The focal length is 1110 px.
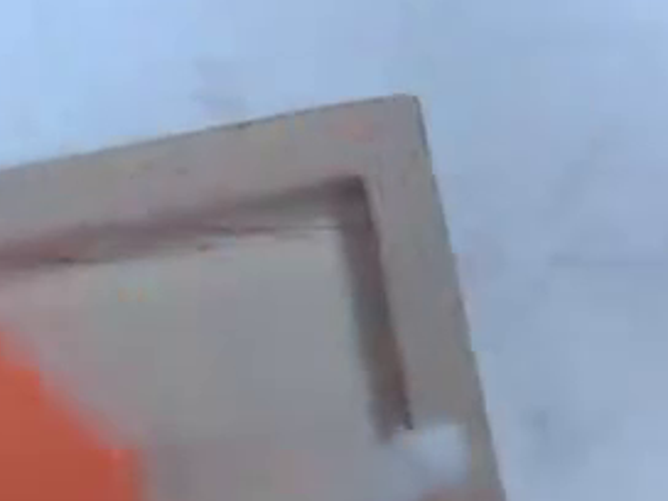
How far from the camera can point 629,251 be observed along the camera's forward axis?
0.499ft

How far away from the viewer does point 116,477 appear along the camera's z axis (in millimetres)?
147

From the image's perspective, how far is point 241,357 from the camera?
14.9 centimetres

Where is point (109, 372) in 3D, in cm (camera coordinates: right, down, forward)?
(-3.0, 1.6, 15.0)

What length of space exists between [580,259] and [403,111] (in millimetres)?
32

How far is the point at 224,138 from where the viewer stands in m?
0.154

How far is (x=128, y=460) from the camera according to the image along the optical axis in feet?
0.485

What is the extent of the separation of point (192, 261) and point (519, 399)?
0.156 ft

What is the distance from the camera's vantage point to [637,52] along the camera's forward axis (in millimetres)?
156

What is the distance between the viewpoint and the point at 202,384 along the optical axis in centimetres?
14.9

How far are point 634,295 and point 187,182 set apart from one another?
6.3 centimetres

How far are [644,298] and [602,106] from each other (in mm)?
27

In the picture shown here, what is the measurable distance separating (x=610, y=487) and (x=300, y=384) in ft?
0.146

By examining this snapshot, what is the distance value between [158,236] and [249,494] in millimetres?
36

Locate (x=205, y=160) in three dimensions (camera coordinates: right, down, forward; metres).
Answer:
(-0.017, -0.012, 0.154)

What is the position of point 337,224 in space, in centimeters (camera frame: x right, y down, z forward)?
(0.1, -0.3, 15.1)

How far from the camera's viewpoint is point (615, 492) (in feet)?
0.480

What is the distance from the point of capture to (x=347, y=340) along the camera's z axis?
0.149 m
